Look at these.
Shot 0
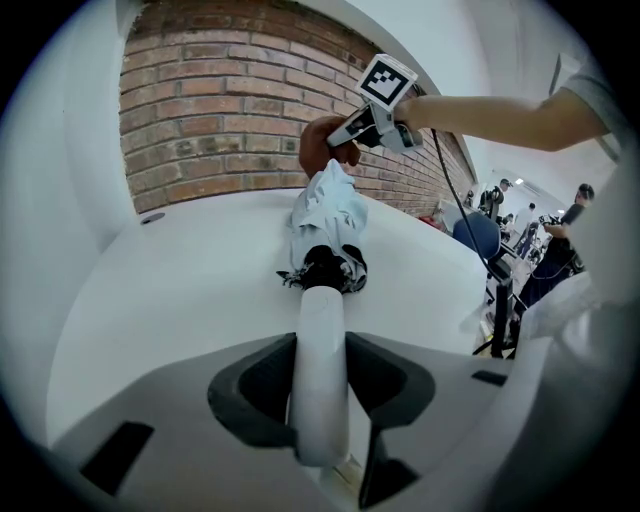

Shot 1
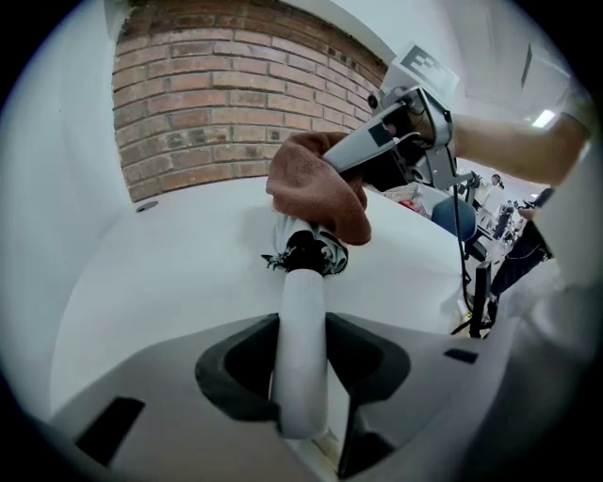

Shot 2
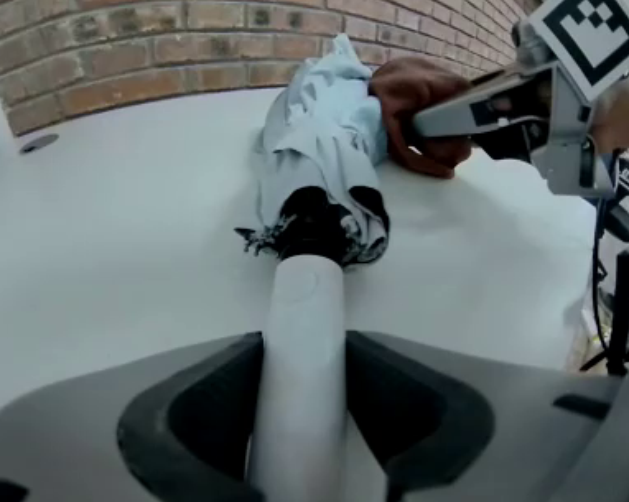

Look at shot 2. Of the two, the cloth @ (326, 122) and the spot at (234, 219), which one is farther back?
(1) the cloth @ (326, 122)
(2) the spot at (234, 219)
2
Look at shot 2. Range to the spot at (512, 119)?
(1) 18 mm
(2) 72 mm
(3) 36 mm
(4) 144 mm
4
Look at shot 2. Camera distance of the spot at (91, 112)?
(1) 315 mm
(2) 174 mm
1
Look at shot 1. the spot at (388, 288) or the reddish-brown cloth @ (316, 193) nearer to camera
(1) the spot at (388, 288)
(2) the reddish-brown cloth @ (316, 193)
2
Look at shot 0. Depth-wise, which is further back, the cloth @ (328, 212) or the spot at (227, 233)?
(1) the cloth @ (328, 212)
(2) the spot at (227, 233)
2
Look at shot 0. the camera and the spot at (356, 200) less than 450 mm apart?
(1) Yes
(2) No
1
